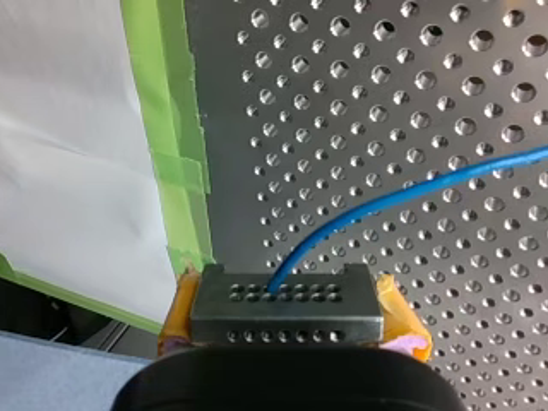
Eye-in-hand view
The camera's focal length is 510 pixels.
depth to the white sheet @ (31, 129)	404 mm
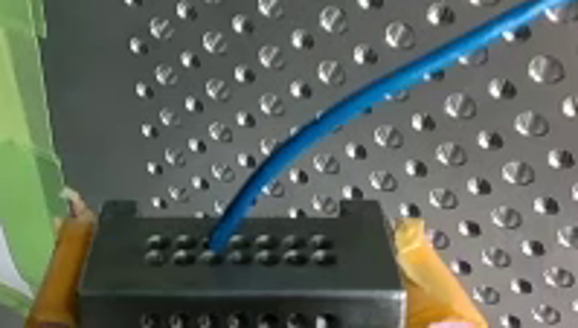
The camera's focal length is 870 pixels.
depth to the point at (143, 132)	328 mm
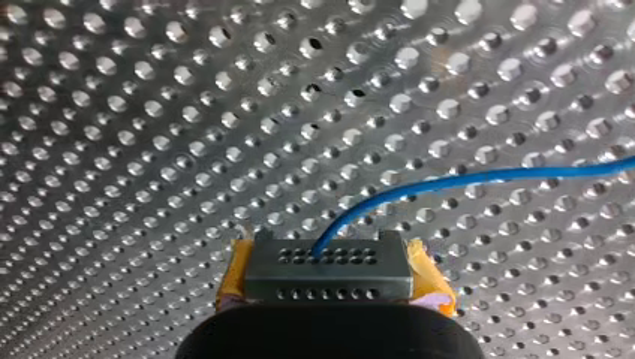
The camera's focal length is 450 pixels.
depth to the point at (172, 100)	220 mm
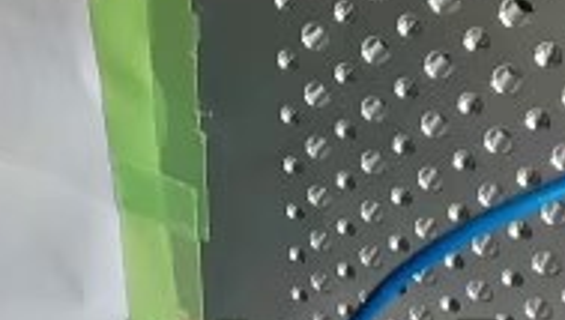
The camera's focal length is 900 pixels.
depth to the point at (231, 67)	299 mm
